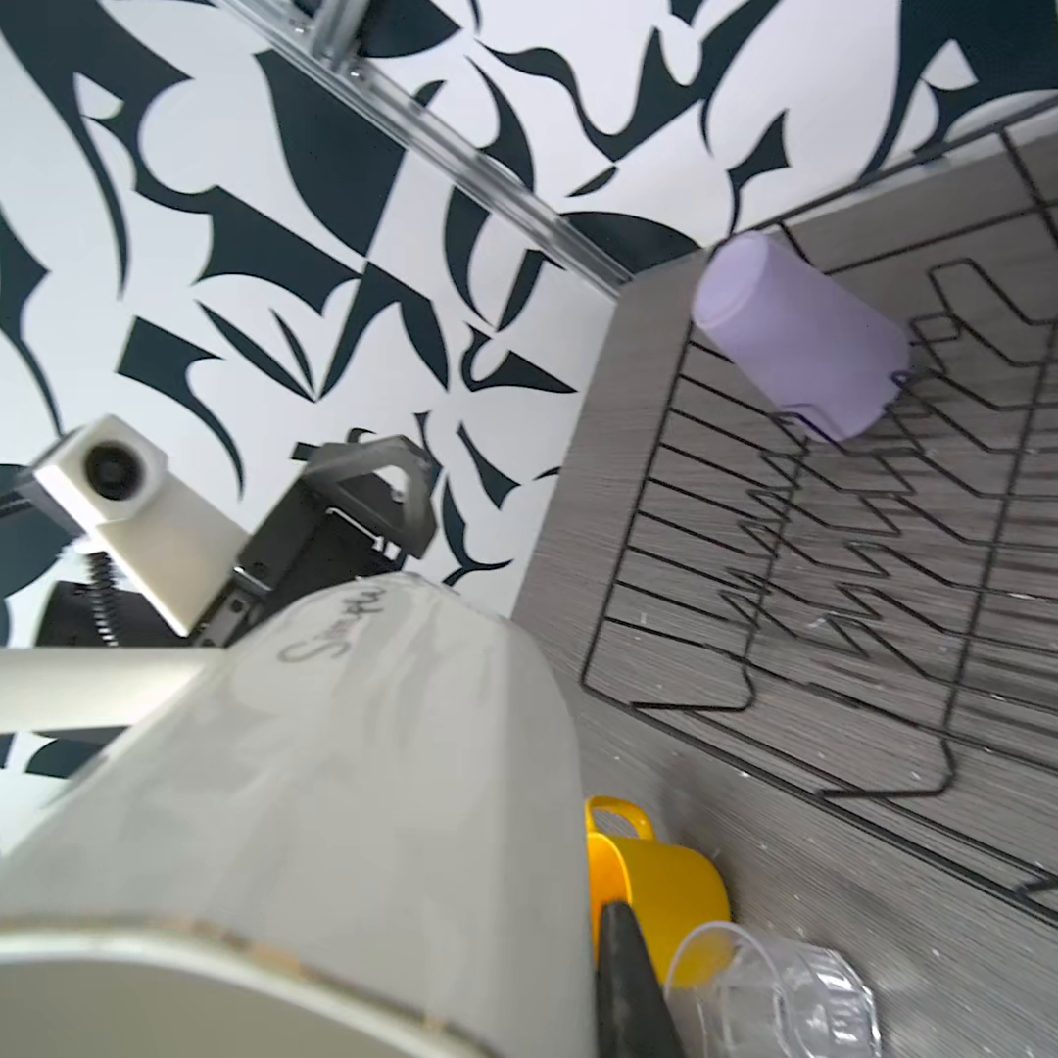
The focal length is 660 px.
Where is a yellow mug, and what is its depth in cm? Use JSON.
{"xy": [654, 876], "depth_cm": 40.2}
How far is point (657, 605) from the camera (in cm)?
59.6
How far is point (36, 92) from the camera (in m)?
0.561
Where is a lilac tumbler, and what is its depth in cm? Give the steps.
Location: (818, 349)
Edges: (704, 272), (888, 402)
Size in the image = √((888 − 704)² + (402 − 272)²) = 225 px
Physical size ≈ 13.9 cm
Distance from the camera = focal length × physical size / size in the image = 660 × 13.9 / 225 = 40.8 cm
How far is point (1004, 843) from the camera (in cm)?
32.7
